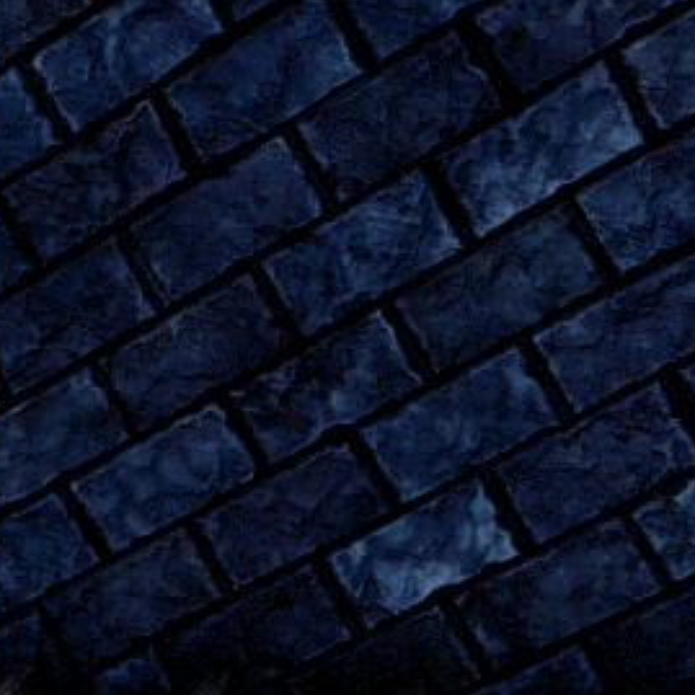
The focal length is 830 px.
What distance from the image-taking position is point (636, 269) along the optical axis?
60.9 inches

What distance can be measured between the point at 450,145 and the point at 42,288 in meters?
0.83

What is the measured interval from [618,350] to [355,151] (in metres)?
0.61

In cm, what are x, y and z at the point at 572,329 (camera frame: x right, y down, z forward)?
(41, -4, 157)

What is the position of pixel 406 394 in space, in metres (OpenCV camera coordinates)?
(0.11, 0.09, 1.59)

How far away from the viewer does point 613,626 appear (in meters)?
1.63

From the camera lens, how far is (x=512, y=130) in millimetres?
1526

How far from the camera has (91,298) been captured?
1594mm

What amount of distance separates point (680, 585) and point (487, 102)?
3.20 feet

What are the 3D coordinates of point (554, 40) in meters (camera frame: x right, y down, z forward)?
(0.37, -0.56, 1.50)

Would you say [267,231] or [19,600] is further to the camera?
[19,600]

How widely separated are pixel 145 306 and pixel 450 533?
2.42 ft

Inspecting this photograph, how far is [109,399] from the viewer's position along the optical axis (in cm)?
162

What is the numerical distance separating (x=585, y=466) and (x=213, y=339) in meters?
0.75

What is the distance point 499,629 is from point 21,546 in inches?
38.2

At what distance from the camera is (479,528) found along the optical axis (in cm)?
162

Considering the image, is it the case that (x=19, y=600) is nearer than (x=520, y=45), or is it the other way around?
(x=520, y=45)

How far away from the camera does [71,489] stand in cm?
164

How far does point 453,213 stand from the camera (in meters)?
1.55

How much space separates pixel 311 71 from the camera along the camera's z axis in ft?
5.00

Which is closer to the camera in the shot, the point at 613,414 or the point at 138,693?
the point at 613,414
